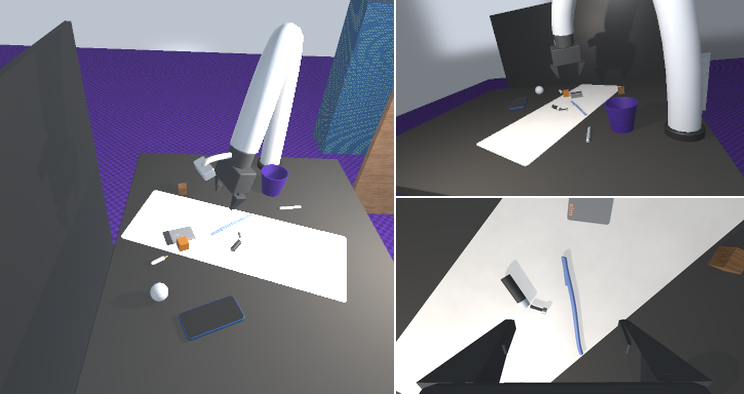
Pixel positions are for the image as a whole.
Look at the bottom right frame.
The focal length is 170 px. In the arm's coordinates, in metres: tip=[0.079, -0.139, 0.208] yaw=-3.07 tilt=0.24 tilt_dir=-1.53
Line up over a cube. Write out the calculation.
Cube: pixel (728, 259)
Spot straight below the gripper: (566, 282)
Gap right in the image ~ 0.201 m
Gap up in the image ~ 0.036 m
Image right, in the arm's axes = (cos(yaw), sin(yaw)) = (cos(-3.07), sin(-3.07)) = (-0.997, -0.072)
Image up, in the arm's axes = (-sin(yaw), cos(yaw)) = (0.072, -0.997)
Move = gap right * image right + gap up * image up = 0.201 * (-0.997, -0.072) + 0.036 * (0.072, -0.997) = (-0.198, -0.050) m
New position = tip + move = (0.079, -0.139) + (-0.198, -0.050) = (-0.119, -0.189) m
Length of the move = sqrt((-0.198)**2 + (-0.050)**2) = 0.204 m
Lined up already (within 0.02 m)? 0.204 >= 0.02, so no
